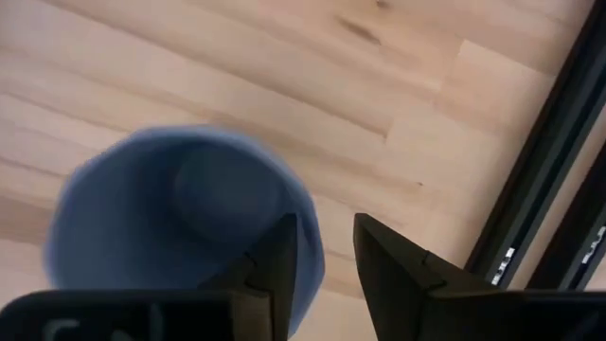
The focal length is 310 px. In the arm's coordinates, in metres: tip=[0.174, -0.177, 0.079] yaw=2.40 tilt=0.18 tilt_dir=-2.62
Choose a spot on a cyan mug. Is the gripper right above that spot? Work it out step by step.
Cyan mug: pixel (171, 202)
Where the gripper would land: (309, 173)
Gap right in the image ~ -0.085 m
Gap up in the image ~ -0.014 m
Image right, in the arm's axes = (cos(yaw), sin(yaw)) = (cos(2.40), sin(2.40)) = (-0.737, 0.675)
Image up, in the arm's axes = (-sin(yaw), cos(yaw)) = (-0.675, -0.737)
Move = gap right * image right + gap up * image up = -0.085 * (-0.737, 0.675) + (-0.014) * (-0.675, -0.737) = (0.072, -0.047) m
New position = tip + move = (0.174, -0.177) + (0.072, -0.047) = (0.246, -0.224) m
Length of the move = sqrt(0.072**2 + (-0.047)**2) = 0.086 m
Lined up (within 0.02 m)? 0.086 >= 0.02, so no
